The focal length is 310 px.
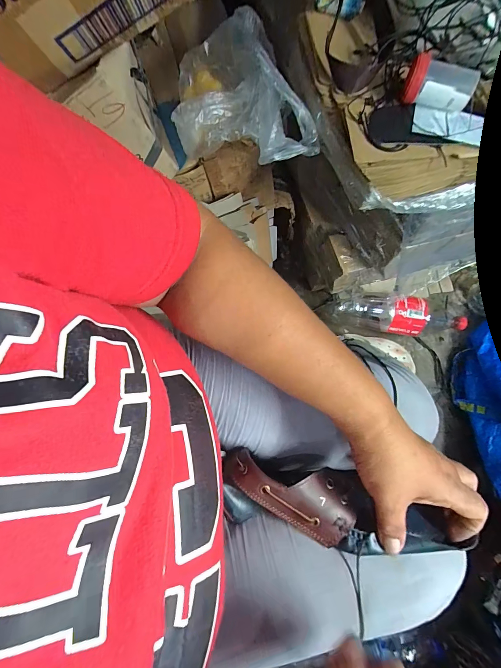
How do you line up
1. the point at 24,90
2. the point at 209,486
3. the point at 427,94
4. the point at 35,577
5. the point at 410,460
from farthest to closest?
the point at 427,94, the point at 410,460, the point at 209,486, the point at 24,90, the point at 35,577

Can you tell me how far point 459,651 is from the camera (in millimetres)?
547

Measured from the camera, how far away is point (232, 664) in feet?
0.849

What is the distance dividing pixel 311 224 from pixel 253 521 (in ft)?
1.747

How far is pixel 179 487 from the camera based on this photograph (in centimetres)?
18.9

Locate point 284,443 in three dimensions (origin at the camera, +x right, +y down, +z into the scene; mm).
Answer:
(33, 106, 302)

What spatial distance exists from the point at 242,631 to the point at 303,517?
98mm

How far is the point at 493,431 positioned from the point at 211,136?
2.397ft

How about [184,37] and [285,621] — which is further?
[184,37]

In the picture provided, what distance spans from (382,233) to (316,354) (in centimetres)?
37.9

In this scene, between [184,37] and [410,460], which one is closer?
[410,460]

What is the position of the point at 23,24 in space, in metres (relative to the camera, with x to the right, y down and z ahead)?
(-0.211, -0.288, 0.290)

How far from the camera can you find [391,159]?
0.358 meters

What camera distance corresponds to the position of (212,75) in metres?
0.435

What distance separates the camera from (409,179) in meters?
0.375

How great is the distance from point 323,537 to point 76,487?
0.228 metres

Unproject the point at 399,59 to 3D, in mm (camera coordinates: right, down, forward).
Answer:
(180, -332, 378)

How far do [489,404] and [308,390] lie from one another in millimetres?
611

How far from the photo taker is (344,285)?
655mm

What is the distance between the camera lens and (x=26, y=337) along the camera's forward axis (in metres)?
0.112

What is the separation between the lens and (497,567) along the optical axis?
59.3 centimetres

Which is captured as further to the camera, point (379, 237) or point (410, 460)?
point (379, 237)

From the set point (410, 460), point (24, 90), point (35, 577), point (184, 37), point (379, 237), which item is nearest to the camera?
point (35, 577)
